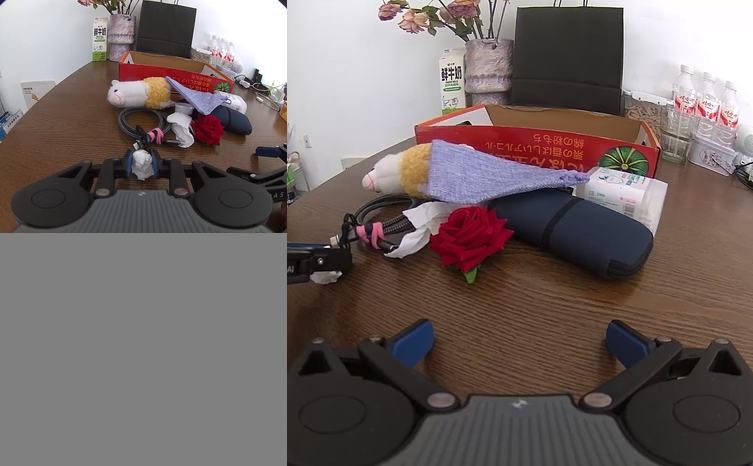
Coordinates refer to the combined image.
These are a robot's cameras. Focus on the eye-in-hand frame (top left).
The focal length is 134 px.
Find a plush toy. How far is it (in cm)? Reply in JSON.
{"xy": [140, 93], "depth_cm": 22.8}
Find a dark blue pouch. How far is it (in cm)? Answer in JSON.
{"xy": [231, 120], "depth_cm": 22.6}
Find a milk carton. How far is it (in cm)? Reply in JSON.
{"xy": [100, 39], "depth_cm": 54.4}
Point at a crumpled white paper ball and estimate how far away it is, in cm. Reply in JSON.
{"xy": [142, 165], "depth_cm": 12.8}
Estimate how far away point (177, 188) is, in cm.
6.2
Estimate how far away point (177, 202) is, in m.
0.05
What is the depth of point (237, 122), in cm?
22.5
